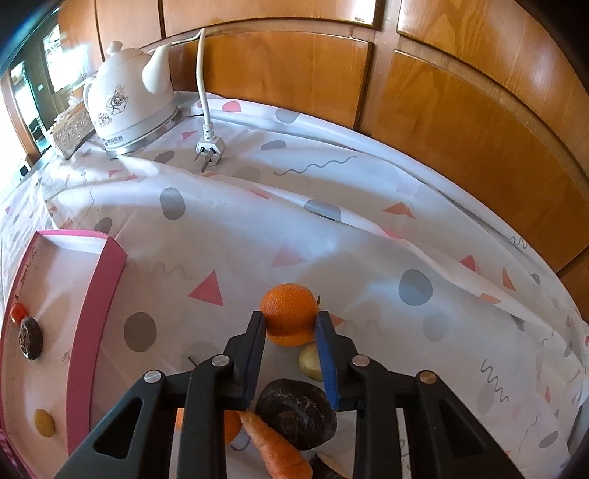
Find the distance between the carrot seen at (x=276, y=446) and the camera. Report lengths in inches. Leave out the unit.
3.3
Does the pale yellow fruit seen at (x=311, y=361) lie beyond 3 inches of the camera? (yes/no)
Yes
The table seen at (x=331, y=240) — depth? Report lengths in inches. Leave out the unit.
6.6
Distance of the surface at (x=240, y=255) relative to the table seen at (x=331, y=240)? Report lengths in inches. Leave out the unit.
2.8
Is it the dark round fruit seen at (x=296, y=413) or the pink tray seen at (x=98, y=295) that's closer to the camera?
dark round fruit
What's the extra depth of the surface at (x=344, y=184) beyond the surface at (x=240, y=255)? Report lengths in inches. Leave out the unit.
1.5
